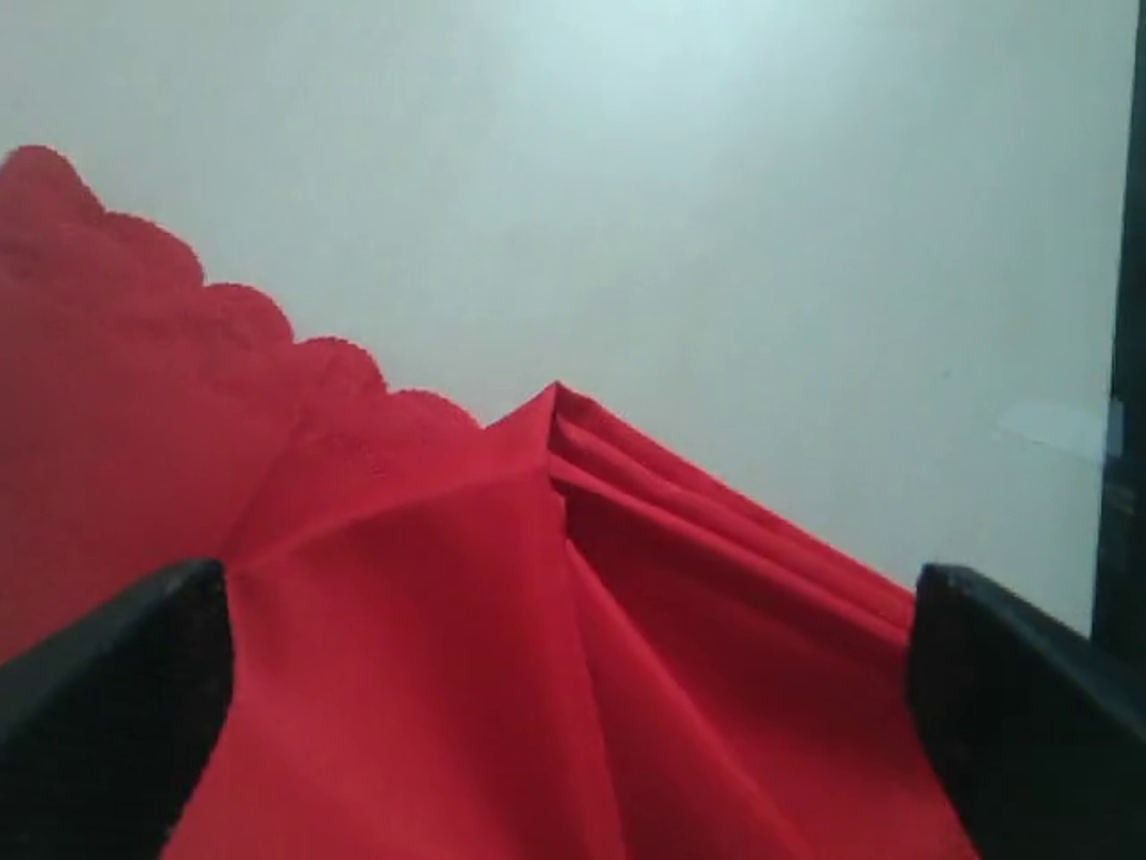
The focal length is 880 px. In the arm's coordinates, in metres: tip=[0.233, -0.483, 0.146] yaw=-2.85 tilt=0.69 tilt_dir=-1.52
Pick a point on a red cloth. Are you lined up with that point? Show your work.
Red cloth: at (539, 647)
Spot straight below the gripper: (486, 647)
Offset right in the picture ≈ 0.014 m
Offset up in the picture ≈ 0.000 m
Picture right, in the arm's axes = (cos(yaw), sin(yaw)) = (cos(-2.85), sin(-2.85)) = (-0.958, -0.287)
Picture up, in the arm's axes = (-sin(yaw), cos(yaw)) = (0.287, -0.958)
Move = offset right × picture right + offset up × picture up = 0.014 × (-0.958, -0.287) + 0.000 × (0.287, -0.958) = (-0.013, -0.004) m
Target = tip + move = (0.233, -0.483) + (-0.013, -0.004) = (0.220, -0.487) m
Length of the move = √((-0.013)² + (-0.004)²) = 0.014 m
Lined up (within 0.02 m)? 0.014 < 0.02, so yes
